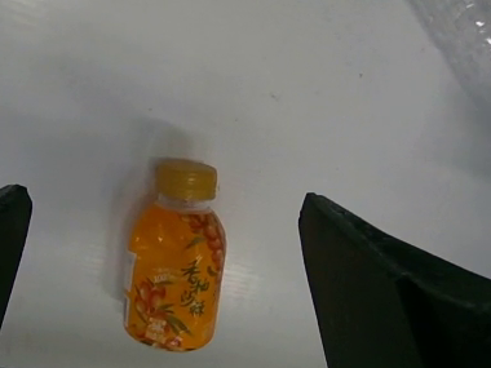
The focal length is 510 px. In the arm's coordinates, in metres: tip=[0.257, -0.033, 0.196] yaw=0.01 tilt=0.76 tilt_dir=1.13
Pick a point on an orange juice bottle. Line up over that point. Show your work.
Orange juice bottle: at (176, 253)
Spot straight below the gripper: (62, 109)
Offset right in the picture ≈ 0.058 m
Offset up in the picture ≈ -0.087 m
Picture right, in the arm's axes = (cos(yaw), sin(yaw)) = (cos(0.01), sin(0.01)) = (1.000, 0.010)
Picture up, in the arm's axes = (-sin(yaw), cos(yaw)) = (-0.010, 1.000)
Move = offset right · picture right + offset up · picture up = 0.058 · (1.000, 0.010) + (-0.087) · (-0.010, 1.000) = (0.059, -0.086) m
Goal = tip + move = (0.257, -0.033) + (0.059, -0.086) = (0.316, -0.119) m
Distance to move = √(0.059² + (-0.086)²) = 0.104 m
Lined up to begin with (within 0.02 m)? 0.104 ≥ 0.02, so no
